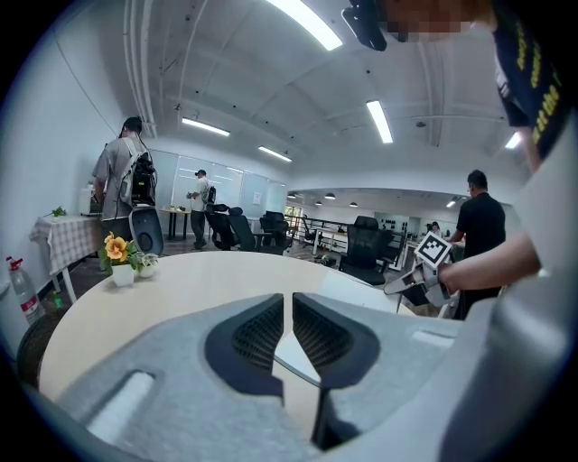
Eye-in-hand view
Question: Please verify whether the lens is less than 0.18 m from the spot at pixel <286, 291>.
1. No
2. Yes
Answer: 1

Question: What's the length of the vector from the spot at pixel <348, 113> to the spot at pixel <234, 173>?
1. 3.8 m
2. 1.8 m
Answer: 1

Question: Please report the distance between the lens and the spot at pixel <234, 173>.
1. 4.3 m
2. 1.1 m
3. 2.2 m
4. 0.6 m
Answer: 1

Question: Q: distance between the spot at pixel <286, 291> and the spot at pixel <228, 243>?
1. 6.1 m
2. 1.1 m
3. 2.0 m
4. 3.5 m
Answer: 3

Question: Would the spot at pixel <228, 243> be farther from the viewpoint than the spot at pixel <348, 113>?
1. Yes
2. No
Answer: 2

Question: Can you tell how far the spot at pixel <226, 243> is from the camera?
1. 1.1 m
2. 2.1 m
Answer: 2

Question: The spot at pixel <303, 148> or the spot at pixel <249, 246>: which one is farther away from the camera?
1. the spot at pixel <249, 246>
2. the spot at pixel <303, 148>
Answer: 2

